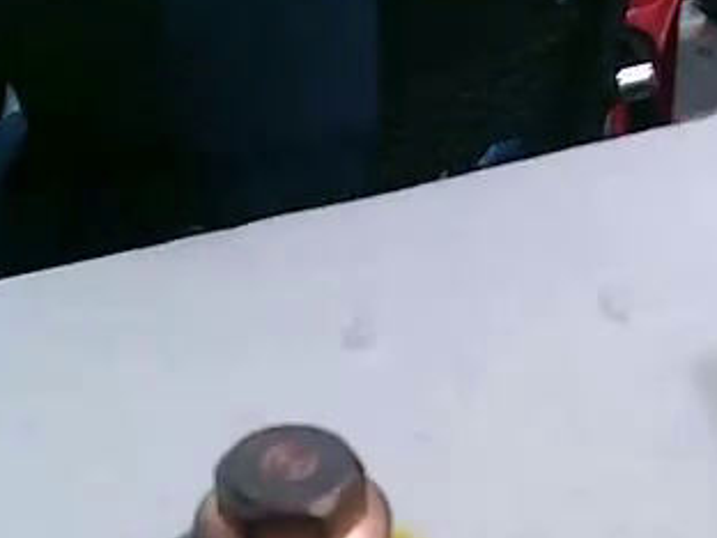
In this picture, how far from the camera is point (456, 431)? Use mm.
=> 401mm
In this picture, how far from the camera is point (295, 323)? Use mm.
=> 460mm
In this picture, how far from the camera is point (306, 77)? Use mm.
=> 533mm
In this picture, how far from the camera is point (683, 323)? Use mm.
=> 439mm
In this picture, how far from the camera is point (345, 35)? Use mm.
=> 535mm
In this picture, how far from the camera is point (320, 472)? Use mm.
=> 111mm
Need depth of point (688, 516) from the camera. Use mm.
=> 361mm
